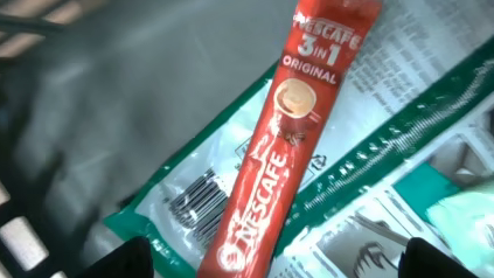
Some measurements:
Pointing the TCP at the thin red crinkly packet at [335, 14] means moving it in the image up.
Compared with the jaws, the barcode at [197, 206] is off to the left.
The thin red crinkly packet at [335, 14] is positioned to the gripper's right.
The axial distance from the jaws to the thin red crinkly packet at [335, 14] is 9.2 centimeters.
In this image, the depth of the barcode at [197, 206] is roughly 19.1 centimeters.
